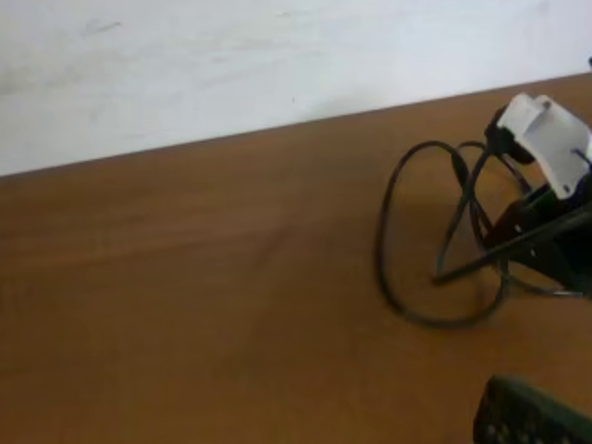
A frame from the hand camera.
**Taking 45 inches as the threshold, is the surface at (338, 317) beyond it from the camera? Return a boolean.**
false

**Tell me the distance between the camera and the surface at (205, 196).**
~25.3 inches

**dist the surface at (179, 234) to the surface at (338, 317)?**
~7.3 inches

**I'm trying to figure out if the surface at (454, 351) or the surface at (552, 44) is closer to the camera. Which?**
the surface at (454, 351)

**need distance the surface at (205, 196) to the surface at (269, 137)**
~4.4 inches

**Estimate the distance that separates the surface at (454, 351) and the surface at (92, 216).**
~15.2 inches

